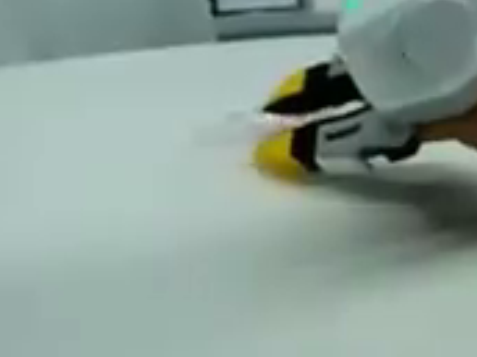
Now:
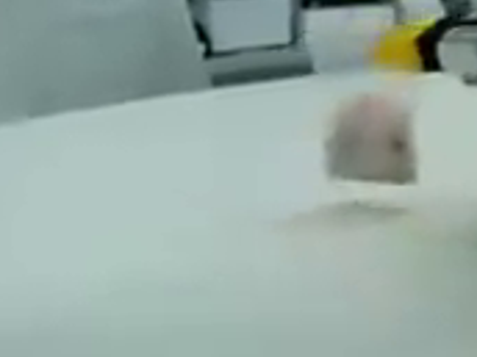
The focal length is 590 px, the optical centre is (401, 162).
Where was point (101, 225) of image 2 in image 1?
[106, 167]
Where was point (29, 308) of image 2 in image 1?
[23, 252]
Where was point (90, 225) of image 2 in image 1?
[93, 167]
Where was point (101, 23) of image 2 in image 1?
out of view
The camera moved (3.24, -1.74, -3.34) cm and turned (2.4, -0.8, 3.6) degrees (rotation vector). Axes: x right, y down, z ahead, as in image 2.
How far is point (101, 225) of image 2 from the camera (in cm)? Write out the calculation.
Match in image 1: (106, 167)
Lens distortion: too large to triangulate
Depth by eye ≈ 43.1 cm
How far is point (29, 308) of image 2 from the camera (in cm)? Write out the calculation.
Match in image 1: (23, 252)
Lens distortion: too large to triangulate
Depth by eye ≈ 29.9 cm
